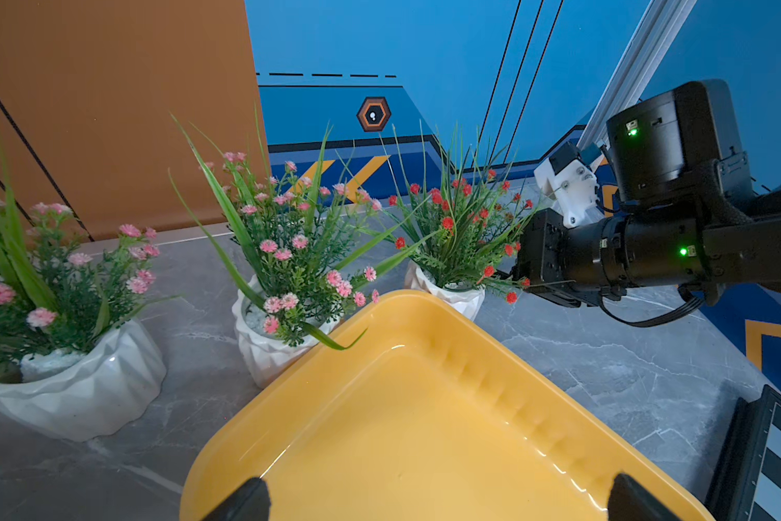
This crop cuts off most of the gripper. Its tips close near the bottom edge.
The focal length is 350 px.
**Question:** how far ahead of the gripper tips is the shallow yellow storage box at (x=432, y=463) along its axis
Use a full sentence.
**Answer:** The shallow yellow storage box lies ahead of the gripper tips, along the gripper axis, by 15.9 cm.

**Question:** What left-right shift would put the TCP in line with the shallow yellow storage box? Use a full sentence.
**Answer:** Centering the tool tip on the shallow yellow storage box calls for a sideways translation of 0.8 cm left.

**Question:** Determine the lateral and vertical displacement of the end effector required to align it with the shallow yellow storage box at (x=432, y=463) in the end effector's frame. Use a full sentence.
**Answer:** The alignment correction needed for the shallow yellow storage box at (x=432, y=463) in the gripper frame is 0.8 cm left and 18.5 cm down.

